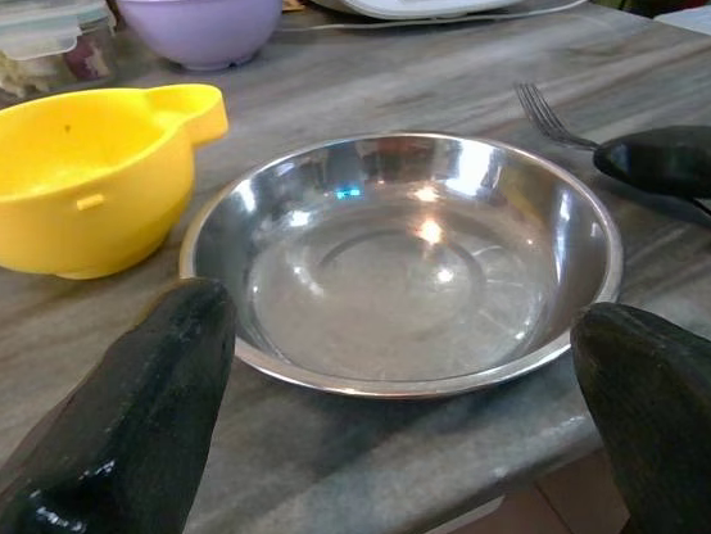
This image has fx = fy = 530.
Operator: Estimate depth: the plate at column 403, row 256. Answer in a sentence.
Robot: The distance between the camera and the plate at column 403, row 256 comes out to 9.0 inches.
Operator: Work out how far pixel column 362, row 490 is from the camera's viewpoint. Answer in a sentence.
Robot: Relative to the camera, pixel column 362, row 490 sits at a depth of 5.8 inches.
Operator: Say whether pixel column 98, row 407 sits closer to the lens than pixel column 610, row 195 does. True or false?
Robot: True.
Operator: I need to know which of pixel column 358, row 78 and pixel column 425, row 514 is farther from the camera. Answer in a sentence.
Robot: Looking at pixel column 358, row 78 and pixel column 425, row 514, the one further back is pixel column 358, row 78.
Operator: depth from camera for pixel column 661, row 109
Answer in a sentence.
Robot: The distance from the camera to pixel column 661, row 109 is 13.1 inches.
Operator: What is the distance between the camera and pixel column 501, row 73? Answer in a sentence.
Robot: Seen from the camera, pixel column 501, row 73 lies at a depth of 15.7 inches.
